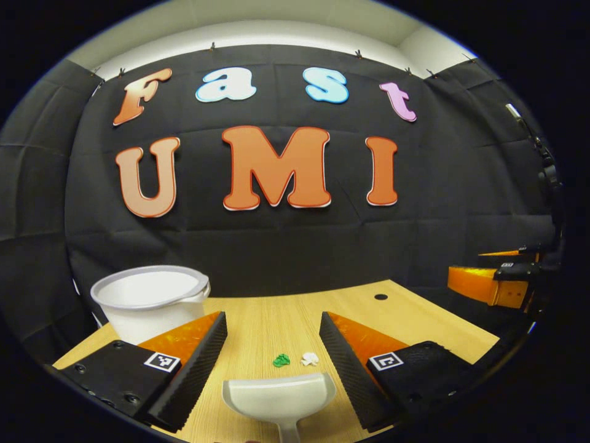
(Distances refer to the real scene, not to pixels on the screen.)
- Distance (pixel (x=173, y=189), pixel (x=333, y=254)): 0.60m
- line length pixel (x=281, y=152) to pixel (x=284, y=266): 0.43m
- depth reading for pixel (x=281, y=152): 0.58m
